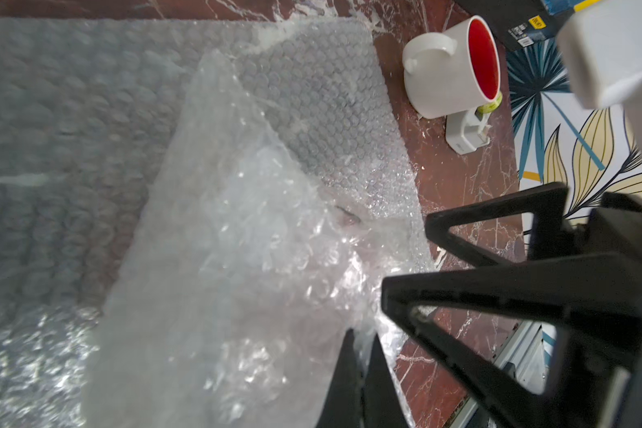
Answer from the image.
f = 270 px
The real-world width of the white mug is close to 113 mm.
In camera coordinates, the white mug has a depth of 273 mm.
The depth of the bubble wrap at (77, 87) is 133 mm.
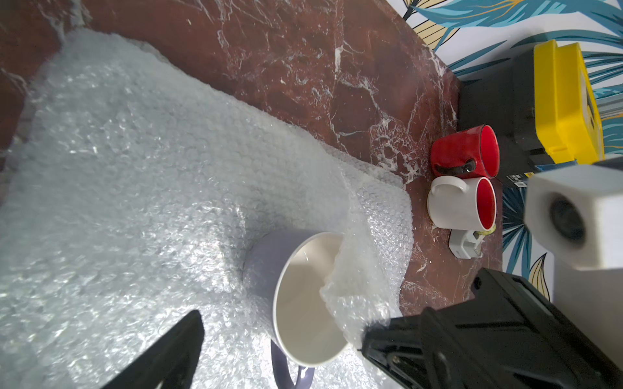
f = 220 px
The real-world width of the red mug at (466, 153) is close to 81 mm.
In camera coordinates, the white mug at (461, 200) has a depth of 357 mm.
The depth of the red mug at (466, 153) is 366 mm.
